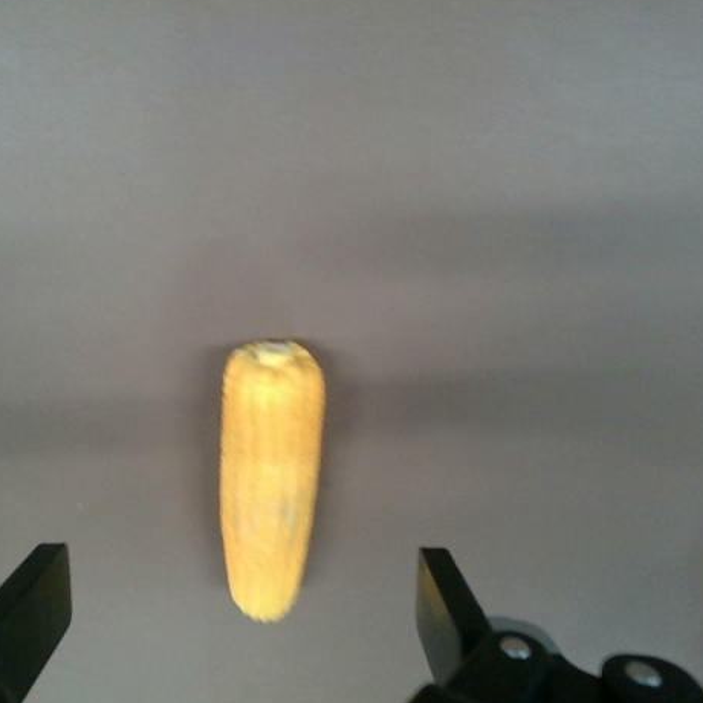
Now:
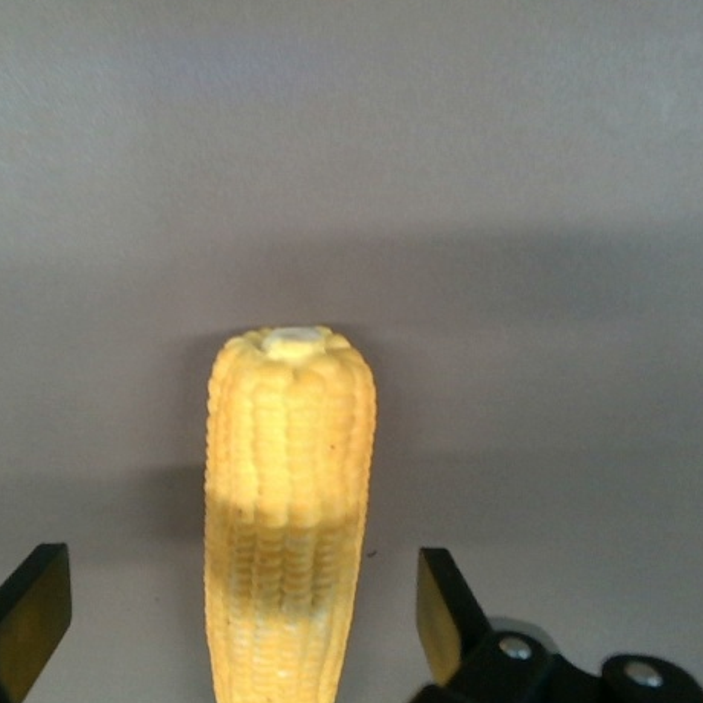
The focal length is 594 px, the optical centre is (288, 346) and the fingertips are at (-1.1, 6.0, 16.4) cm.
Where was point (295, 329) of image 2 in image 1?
[275, 344]
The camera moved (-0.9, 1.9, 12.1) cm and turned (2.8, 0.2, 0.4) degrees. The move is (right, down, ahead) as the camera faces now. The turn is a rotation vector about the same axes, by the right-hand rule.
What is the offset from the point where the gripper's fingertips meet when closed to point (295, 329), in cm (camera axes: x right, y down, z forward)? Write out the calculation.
Same point in image 1: (275, 344)
Lens distortion: small
Corrected for the turn = (275, 344) rotated by (-2.8, -0.2, -0.4) degrees = (273, 373)
Disparity in y = 373 - 329 = 44 px
Pixels from centre = 373 - 346 = 27 px
Depth = (focal length * move down - pixels from centre * move ahead) / disparity = (594 * 1.9 - 27 * 12.1) / 44 = (1128.6 - 326.7) / 44 = 801.9 / 44 = 18.2 cm
Right of the camera = (x - centre x) * depth / focal length = (295 - 288) * 18.2 / 594 = 0.2 cm
Down from the camera = (y - centre y) * depth / focal length = (329 - 346) * 18.2 / 594 = -0.5 cm
Offset = (right, down, depth) - fingertips = (0.2, -0.5, 18.2) - (-1.1, 6.0, 16.4) = (1.3, -6.5, 1.8) cm
Between the fingers? no
